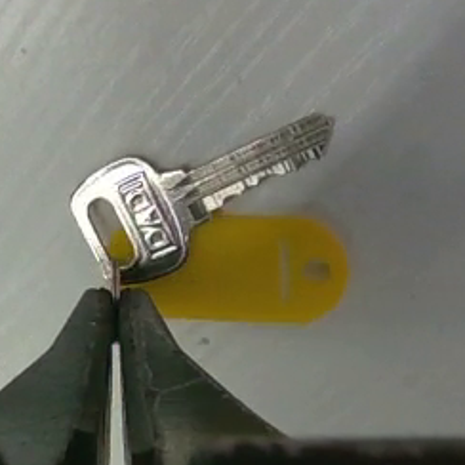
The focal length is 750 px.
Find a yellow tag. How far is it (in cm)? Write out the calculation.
Pixel: (254, 267)
Endpoints: (184, 266), (348, 271)
Size in pixels = sqrt((348 - 184)^2 + (271 - 266)^2) = 164 px
Actual size: about 3.2 cm
Distance from the camera = focal length * actual size / size in pixels = 750 * 3.2 / 164 = 14.6 cm
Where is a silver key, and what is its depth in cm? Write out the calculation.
Pixel: (157, 206)
Endpoints: (89, 243), (331, 122)
Size in pixels = sqrt((331 - 89)^2 + (243 - 122)^2) = 271 px
Actual size: about 5.4 cm
Distance from the camera = focal length * actual size / size in pixels = 750 * 5.4 / 271 = 14.9 cm
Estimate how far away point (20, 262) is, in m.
0.163
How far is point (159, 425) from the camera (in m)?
0.081
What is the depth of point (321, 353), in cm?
15.2
